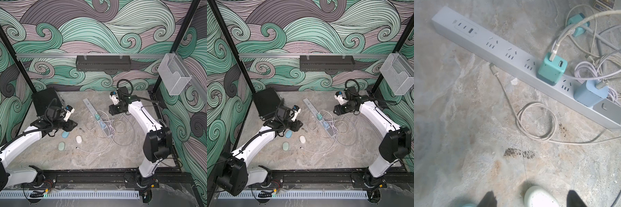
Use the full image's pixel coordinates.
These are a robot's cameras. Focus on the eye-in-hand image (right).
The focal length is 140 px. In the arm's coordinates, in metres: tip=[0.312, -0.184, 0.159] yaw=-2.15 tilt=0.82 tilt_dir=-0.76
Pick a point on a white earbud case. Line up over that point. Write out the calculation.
White earbud case: pixel (541, 206)
Spot straight below the gripper: (514, 179)
Offset right in the image ≈ 0.042 m
Offset up in the image ≈ -0.035 m
Image right, in the arm's axes = (cos(yaw), sin(yaw)) = (cos(-2.15), sin(-2.15)) = (-0.547, -0.837)
Image up, in the arm's axes = (-sin(yaw), cos(yaw)) = (0.837, -0.547)
Move = offset right × image right + offset up × image up = 0.042 × (-0.547, -0.837) + (-0.035) × (0.837, -0.547) = (-0.052, -0.016) m
Goal = tip + move = (0.312, -0.184) + (-0.052, -0.016) = (0.260, -0.200) m
Length of the move = √((-0.052)² + (-0.016)²) = 0.054 m
Lined up before moving (within 0.02 m)? 0.054 ≥ 0.02, so no
